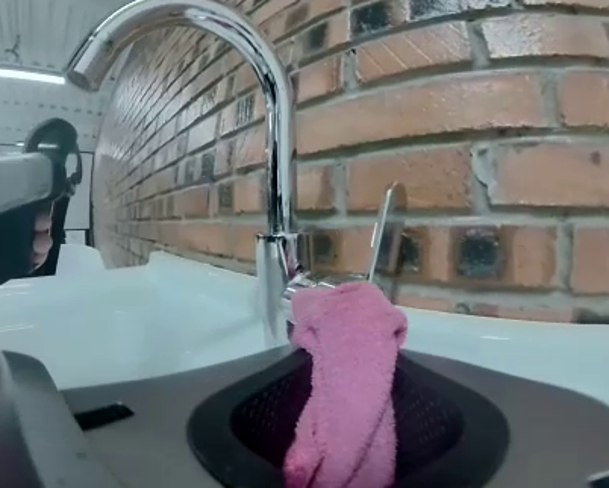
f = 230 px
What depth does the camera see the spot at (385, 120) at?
About 17.8 centimeters
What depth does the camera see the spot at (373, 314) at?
About 8.7 centimeters
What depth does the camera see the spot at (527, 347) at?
About 11.3 centimeters
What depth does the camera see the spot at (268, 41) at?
About 13.2 centimeters
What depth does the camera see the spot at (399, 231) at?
About 18.1 centimeters
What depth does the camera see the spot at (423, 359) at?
About 7.8 centimeters
